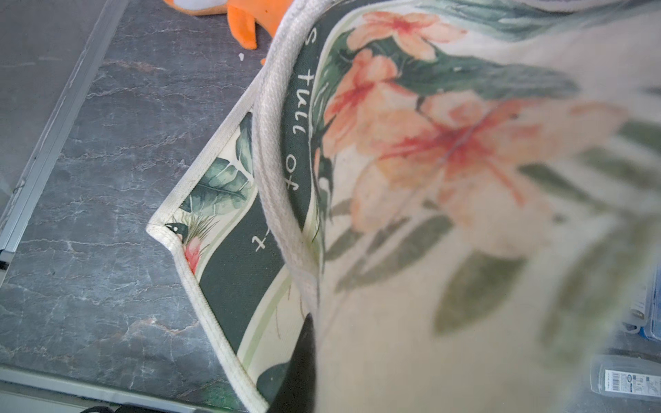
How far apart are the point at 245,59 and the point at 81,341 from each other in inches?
13.78

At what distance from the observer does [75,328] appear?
23.9 centimetres

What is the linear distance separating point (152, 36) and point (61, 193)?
0.668ft

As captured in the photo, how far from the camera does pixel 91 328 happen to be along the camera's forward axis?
242mm

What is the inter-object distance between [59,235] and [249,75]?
0.891 ft

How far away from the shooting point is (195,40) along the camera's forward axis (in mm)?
298

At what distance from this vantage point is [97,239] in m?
0.254

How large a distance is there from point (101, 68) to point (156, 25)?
0.272 ft

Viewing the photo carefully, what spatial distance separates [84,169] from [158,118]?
96 mm

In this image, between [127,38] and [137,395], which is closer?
[137,395]

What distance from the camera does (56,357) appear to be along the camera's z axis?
234mm

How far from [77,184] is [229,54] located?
227mm

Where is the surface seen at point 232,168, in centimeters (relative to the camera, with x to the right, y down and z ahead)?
(-8.8, -2.6, 21.1)

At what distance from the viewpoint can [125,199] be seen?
26.3 cm

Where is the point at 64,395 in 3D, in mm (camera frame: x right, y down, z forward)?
(-264, 184, 230)

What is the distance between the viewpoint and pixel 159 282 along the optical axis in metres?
0.256

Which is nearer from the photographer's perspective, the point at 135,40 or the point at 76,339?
the point at 76,339

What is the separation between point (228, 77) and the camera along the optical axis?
0.298 m

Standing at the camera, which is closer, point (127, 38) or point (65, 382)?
point (65, 382)

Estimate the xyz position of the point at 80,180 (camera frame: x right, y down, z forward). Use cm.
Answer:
(-28.1, -2.0, 26.0)

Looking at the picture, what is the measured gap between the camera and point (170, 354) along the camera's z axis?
0.248m
